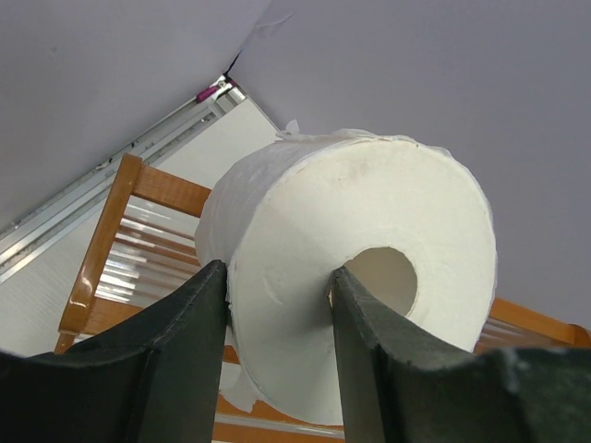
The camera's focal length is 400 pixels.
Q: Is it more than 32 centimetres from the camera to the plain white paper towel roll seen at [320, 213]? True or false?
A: False.
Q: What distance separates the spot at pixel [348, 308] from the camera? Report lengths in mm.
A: 100 millimetres.
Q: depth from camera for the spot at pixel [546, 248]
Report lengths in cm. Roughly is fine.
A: 52 centimetres.
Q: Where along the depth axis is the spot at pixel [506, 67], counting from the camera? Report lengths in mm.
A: 410 millimetres.
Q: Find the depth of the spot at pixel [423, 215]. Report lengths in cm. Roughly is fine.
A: 14 centimetres.
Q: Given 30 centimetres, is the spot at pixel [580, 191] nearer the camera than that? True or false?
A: False.
